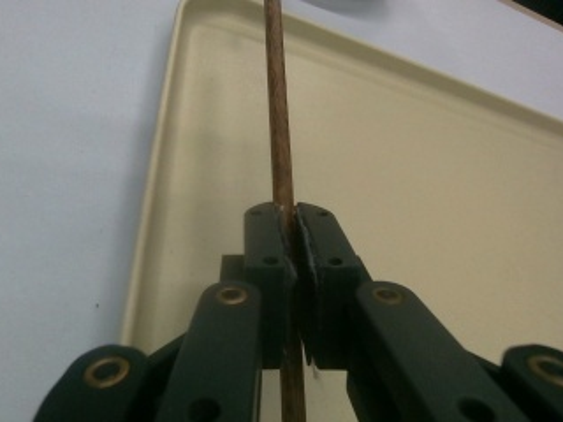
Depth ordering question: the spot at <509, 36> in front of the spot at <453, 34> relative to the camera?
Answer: No
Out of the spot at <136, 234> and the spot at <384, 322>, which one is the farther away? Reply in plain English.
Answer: The spot at <136, 234>.
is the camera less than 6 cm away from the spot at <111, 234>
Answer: No
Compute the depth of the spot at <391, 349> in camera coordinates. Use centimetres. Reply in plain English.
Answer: 5.9 cm.
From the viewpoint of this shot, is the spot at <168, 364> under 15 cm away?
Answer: Yes
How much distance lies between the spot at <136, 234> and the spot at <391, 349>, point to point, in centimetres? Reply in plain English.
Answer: Looks like 10.1 cm.
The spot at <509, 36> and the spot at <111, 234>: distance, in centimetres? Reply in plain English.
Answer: roughly 44.3 cm
